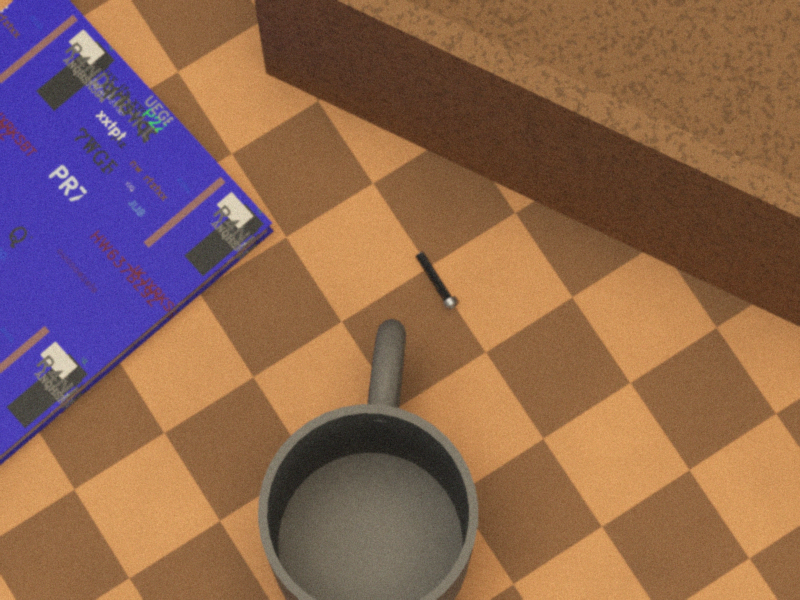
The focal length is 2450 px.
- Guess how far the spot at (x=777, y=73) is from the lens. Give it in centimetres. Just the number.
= 91.7
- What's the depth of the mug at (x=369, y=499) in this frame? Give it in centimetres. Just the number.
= 88.0
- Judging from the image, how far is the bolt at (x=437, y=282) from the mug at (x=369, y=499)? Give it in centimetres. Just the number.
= 8.4
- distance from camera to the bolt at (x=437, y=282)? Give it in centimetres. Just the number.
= 89.7
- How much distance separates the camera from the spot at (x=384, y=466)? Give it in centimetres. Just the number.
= 88.2
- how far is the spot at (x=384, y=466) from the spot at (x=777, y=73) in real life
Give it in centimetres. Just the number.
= 20.9
